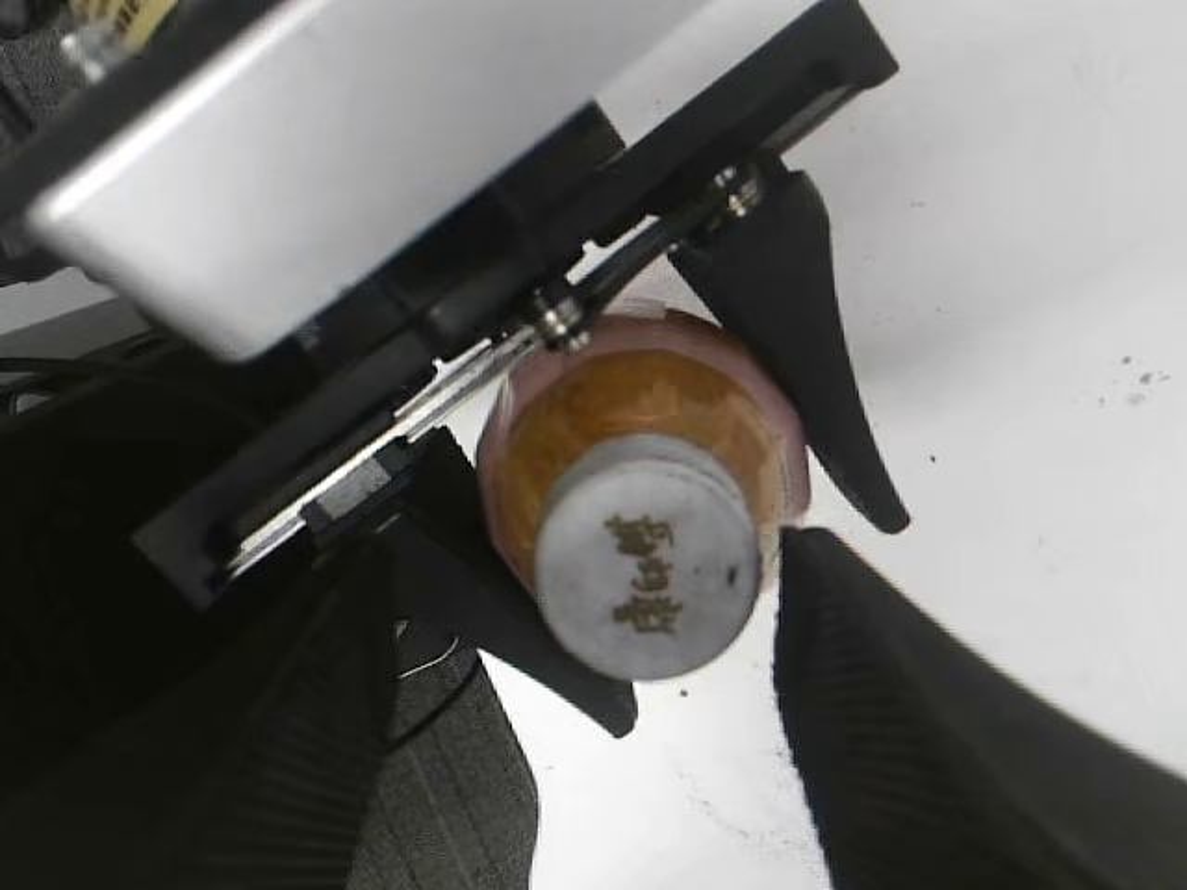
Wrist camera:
Question: Let's figure out how wide the grey cap is. Answer in centimetres.
Answer: The grey cap is roughly 2.8cm across.

Question: Say the depth of the grey cap. Answer in centimetres.
Answer: The grey cap is at a depth of 11.5cm.

